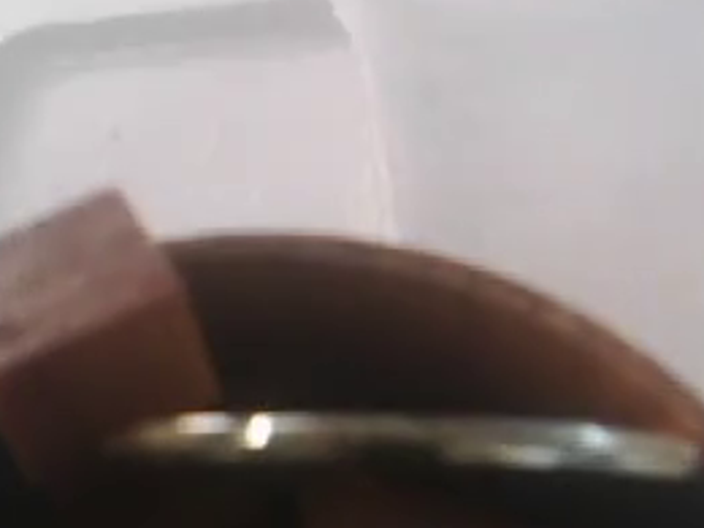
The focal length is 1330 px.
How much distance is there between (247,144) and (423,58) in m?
0.239

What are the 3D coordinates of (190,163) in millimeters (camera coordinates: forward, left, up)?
(526, 64, 40)

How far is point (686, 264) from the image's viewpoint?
1.141 ft

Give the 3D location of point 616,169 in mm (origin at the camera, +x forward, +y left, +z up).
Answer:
(311, -60, 21)

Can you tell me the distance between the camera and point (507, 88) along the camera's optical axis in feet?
0.973

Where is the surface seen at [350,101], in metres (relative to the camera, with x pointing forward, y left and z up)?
(0.545, 0.001, 0.065)

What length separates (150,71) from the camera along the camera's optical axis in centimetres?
58.7

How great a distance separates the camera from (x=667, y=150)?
1.029ft

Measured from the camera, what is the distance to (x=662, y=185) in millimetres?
321

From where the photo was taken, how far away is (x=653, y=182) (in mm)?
319

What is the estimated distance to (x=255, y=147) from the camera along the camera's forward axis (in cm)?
52.8

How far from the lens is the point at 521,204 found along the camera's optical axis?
1.035ft

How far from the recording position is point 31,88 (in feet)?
1.936
